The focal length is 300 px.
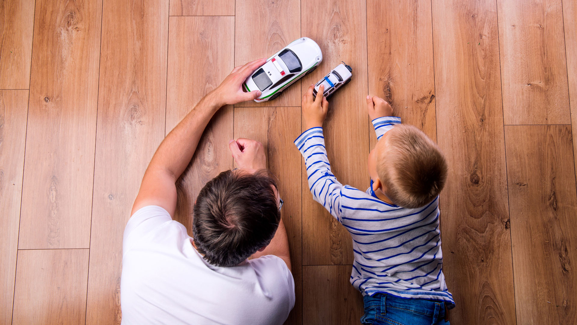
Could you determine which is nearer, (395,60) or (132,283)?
(132,283)

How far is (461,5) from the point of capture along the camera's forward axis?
1.07m

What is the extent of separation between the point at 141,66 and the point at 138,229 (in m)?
0.61

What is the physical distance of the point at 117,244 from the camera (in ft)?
3.32

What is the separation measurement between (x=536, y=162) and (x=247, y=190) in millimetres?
1024

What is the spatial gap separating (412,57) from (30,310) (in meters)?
1.54

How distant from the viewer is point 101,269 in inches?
39.8

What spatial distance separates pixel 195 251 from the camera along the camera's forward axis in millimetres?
646

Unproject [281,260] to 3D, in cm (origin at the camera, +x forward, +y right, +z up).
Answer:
(79, -2, -25)

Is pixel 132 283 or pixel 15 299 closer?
pixel 132 283

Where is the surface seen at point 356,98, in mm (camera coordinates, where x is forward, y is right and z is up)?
(1042, 234, 218)

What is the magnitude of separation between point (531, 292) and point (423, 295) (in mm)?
497

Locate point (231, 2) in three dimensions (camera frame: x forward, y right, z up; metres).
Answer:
(1.06, -0.20, 0.56)

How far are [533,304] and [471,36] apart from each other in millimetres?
929

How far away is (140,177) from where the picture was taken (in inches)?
40.5

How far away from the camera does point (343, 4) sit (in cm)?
106

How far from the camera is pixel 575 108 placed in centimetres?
105

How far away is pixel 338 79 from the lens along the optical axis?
1.00 metres

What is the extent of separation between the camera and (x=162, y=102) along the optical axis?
3.43ft

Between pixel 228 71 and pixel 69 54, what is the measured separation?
0.56m

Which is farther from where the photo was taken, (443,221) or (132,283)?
(443,221)
